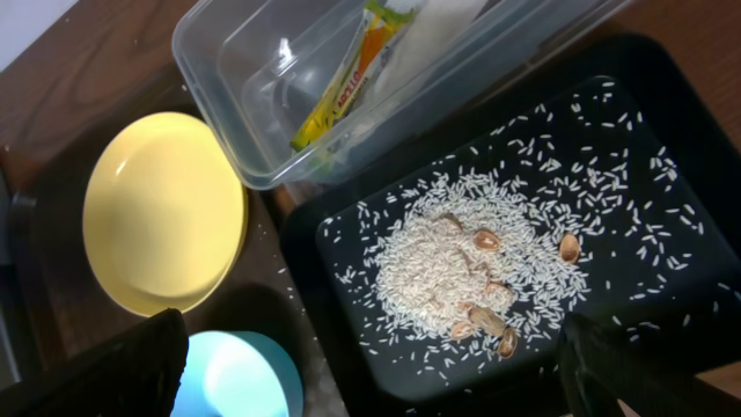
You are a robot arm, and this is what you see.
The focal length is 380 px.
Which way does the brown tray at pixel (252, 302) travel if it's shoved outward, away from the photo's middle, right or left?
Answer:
left
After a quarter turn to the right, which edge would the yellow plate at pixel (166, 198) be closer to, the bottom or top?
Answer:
top
